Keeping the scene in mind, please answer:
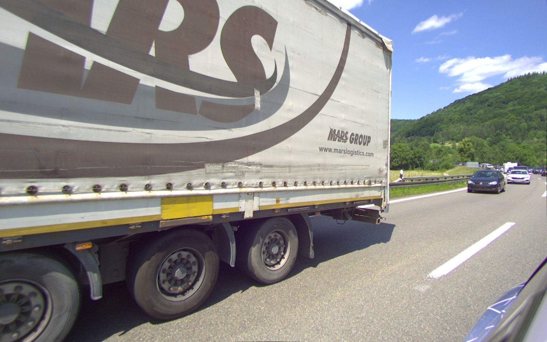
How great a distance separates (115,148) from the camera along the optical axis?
237cm

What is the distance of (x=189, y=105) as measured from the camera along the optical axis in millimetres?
2788

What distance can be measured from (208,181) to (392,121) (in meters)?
4.26

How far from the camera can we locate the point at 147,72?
2.54 metres

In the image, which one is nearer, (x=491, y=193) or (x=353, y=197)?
(x=353, y=197)

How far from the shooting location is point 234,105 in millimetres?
3151

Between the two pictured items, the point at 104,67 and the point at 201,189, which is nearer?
the point at 104,67

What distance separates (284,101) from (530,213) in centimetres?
1032

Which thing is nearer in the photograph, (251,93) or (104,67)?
(104,67)

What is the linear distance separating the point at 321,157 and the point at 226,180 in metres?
1.68

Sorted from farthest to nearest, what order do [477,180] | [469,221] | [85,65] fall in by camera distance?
[477,180] > [469,221] > [85,65]

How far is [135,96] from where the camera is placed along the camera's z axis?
2.46 m

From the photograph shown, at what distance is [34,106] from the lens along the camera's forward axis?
2.02 meters

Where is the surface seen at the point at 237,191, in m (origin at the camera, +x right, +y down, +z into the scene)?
(-0.36, 0.26, 3.20)

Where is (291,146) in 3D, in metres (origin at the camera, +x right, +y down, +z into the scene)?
(0.29, -0.27, 3.76)

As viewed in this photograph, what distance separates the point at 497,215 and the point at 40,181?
448 inches

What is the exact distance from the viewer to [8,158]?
1.93m

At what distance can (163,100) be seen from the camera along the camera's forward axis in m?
2.63

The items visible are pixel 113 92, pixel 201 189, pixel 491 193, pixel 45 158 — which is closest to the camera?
pixel 45 158

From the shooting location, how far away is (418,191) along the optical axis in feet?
52.9

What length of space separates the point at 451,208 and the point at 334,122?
8728 mm

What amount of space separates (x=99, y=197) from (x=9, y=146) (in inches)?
25.6

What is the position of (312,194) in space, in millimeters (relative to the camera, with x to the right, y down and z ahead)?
(618, 367, 4071)
